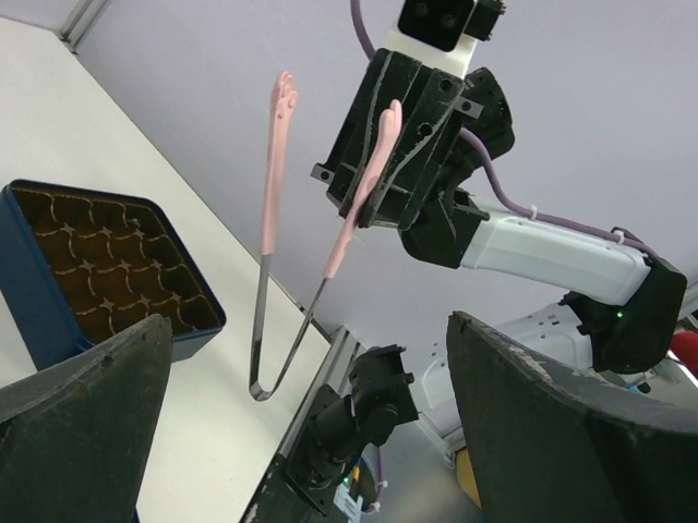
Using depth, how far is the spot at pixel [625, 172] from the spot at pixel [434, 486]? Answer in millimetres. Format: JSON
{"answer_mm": 567}

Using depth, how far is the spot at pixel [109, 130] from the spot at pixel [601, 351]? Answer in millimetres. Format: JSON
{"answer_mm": 710}

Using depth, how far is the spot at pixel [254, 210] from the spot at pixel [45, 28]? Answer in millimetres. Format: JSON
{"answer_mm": 471}

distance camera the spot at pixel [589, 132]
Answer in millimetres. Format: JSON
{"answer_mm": 735}

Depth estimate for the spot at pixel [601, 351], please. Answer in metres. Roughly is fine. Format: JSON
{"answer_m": 0.49}

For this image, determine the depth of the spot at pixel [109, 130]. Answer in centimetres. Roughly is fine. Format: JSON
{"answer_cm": 69}

